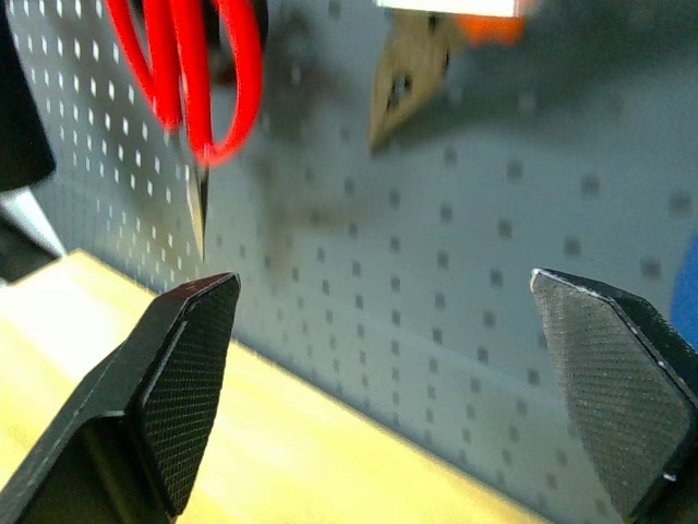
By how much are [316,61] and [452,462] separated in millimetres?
265

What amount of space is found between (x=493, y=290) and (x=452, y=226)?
38 millimetres

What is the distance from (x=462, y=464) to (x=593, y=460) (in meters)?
0.235

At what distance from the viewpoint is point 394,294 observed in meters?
0.240

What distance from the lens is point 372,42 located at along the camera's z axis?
6.34 inches

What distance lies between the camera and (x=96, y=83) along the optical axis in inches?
11.23

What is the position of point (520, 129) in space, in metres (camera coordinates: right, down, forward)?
(0.066, -0.047, 0.153)

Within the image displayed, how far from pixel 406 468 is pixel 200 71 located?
242mm

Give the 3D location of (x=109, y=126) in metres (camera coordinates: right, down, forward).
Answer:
(-0.164, -0.095, 0.304)

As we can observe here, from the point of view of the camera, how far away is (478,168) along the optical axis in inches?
6.72

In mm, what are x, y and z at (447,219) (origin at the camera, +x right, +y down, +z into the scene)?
(49, -18, 193)

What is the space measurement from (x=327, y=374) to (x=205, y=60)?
0.237 meters

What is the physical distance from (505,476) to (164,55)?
0.970 ft

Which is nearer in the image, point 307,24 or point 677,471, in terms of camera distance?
point 677,471

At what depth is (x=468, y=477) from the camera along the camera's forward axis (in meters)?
0.273

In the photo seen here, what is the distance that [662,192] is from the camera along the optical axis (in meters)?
0.140

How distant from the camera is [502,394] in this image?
235 mm

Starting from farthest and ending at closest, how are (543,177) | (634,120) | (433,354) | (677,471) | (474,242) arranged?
1. (433,354)
2. (474,242)
3. (543,177)
4. (634,120)
5. (677,471)

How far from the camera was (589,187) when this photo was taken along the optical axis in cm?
15.2

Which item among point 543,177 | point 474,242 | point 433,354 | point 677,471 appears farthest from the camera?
point 433,354

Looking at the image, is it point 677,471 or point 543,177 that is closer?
point 677,471

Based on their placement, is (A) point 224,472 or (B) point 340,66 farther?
(A) point 224,472

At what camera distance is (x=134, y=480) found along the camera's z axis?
6.1 cm
